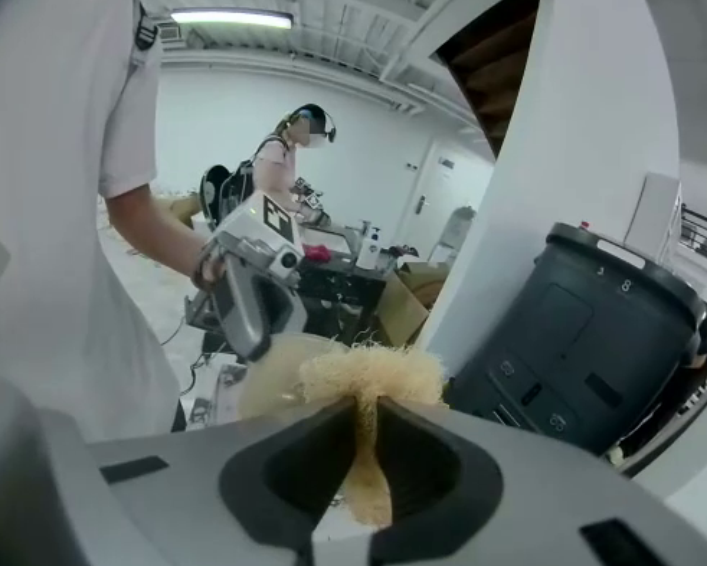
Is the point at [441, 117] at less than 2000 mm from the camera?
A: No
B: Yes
A

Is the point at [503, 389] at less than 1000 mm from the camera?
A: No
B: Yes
B

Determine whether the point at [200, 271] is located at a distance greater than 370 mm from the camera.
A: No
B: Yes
A

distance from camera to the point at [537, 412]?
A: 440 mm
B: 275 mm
A

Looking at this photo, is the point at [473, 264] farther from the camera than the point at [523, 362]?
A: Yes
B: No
A

